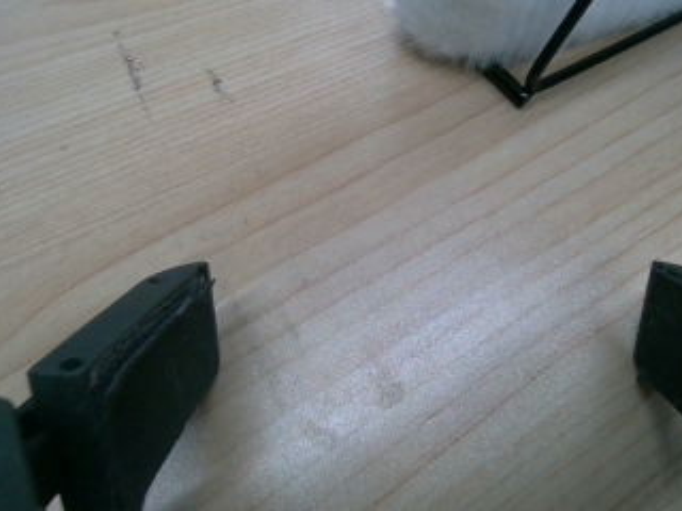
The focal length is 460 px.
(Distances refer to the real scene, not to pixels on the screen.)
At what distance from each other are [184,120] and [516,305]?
0.105 meters

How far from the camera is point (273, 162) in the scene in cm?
12.8

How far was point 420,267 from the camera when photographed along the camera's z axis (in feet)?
0.367

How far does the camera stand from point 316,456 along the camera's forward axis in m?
0.096

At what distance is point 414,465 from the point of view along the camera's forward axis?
93mm

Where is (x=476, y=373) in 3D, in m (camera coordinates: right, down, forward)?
(0.030, 0.026, 0.100)

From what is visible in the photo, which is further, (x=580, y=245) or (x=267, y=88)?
(x=267, y=88)

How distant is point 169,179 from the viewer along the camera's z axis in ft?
0.421

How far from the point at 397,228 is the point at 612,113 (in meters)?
0.073

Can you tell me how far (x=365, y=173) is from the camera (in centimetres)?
12.4

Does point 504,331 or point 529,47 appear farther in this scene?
point 529,47

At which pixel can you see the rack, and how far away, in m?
(518,90), 0.128 m

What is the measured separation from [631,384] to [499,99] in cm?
8.4

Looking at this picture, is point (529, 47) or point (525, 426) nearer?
point (525, 426)

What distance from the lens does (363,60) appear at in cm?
14.3

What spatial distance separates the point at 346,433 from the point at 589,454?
5.0cm

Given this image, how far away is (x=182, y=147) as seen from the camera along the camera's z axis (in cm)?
13.3

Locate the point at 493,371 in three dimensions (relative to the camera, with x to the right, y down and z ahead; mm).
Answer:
(34, 26, 100)
